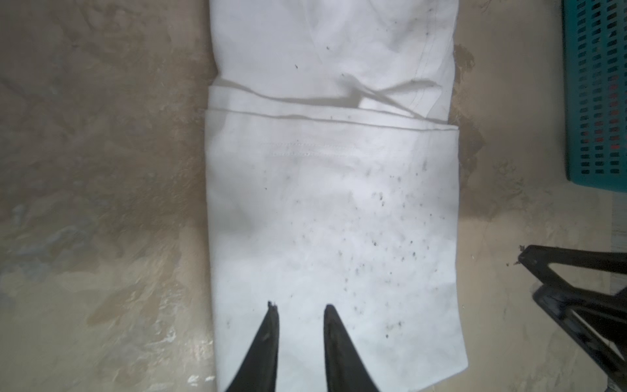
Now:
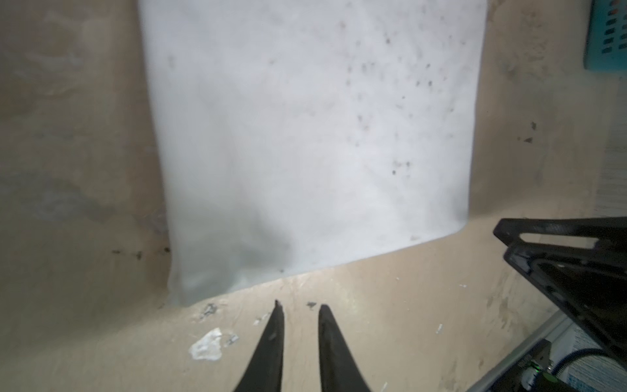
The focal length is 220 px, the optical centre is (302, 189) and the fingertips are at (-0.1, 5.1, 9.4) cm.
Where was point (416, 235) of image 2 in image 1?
[413, 388]
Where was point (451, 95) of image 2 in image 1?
[434, 259]
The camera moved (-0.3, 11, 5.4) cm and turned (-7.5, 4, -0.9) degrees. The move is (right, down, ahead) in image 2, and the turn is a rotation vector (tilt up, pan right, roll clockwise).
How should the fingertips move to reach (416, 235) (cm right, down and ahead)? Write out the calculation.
Match in image 1: (413, 388)
Lens distortion: small, but non-square pixels can throw off triangulation
Depth by eye ≈ 17.7 cm
Right of the camera ≈ 9.2 cm
Down from the camera ≈ 3.5 cm
Offset = (right, down, depth) - fingertips = (9.2, 3.5, 17.7) - (-0.1, 5.1, 9.4) = (9.3, -1.6, 8.3) cm
Between the fingers? no
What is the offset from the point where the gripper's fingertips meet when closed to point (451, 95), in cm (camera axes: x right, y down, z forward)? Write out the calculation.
Match in image 1: (434, 259)
Lens distortion: small, but non-square pixels can throw off triangulation
Depth by eye ≈ 16.4 cm
Right of the camera ≈ 11.2 cm
Down from the camera ≈ -6.6 cm
Offset = (right, down, depth) - fingertips = (11.2, -6.6, 16.4) - (-0.1, 5.1, 9.4) = (11.3, -11.7, 7.0) cm
Between the fingers? no
